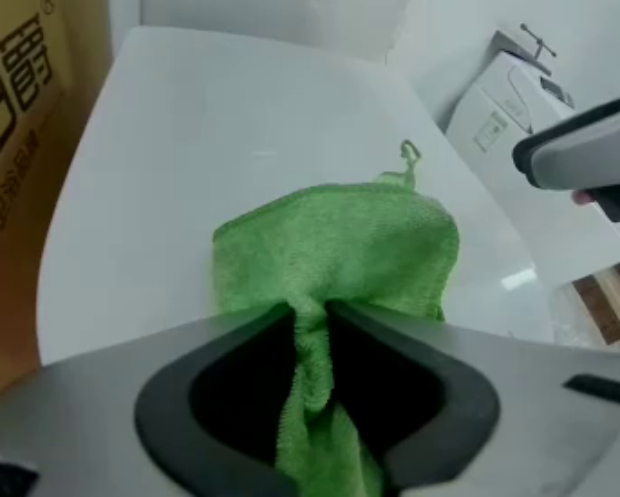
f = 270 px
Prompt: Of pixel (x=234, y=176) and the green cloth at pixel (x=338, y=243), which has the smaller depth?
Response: The green cloth at pixel (x=338, y=243) is nearer the lens.

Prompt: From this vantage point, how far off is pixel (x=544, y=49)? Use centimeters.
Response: Around 57.2 centimeters.

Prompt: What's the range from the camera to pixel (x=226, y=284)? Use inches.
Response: Around 5.0 inches.

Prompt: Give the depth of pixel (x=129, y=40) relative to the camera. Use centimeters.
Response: That's 18.2 centimeters.

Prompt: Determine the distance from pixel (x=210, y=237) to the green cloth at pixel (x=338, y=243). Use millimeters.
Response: Close to 76 millimeters.

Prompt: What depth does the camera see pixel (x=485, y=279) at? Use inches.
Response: I'd estimate 8.6 inches.

